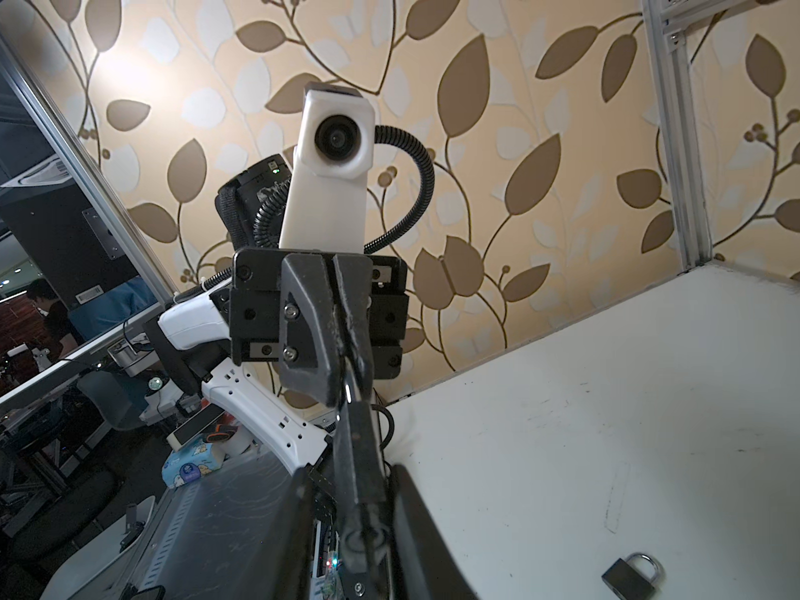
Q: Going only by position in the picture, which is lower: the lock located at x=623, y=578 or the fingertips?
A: the lock located at x=623, y=578
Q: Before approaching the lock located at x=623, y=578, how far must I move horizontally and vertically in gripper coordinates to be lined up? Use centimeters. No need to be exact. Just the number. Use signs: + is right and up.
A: [27, -30]
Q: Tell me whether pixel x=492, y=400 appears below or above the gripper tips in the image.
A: above
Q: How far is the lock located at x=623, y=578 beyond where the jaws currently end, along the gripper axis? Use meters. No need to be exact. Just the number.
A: 0.11
